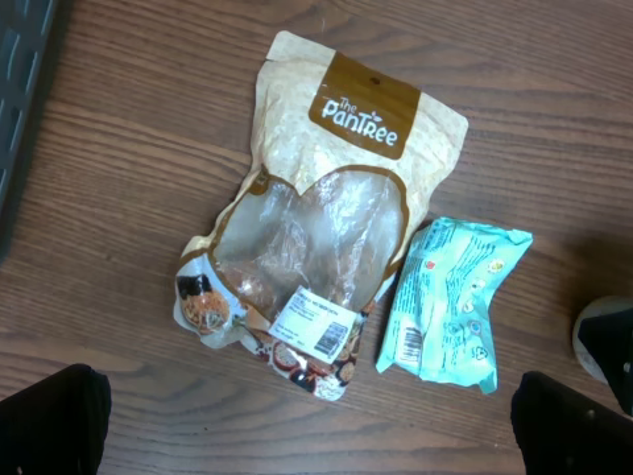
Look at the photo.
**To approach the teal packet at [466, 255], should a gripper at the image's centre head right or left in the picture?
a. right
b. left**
a.

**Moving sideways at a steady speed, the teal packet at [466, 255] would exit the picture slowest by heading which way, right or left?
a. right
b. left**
b.

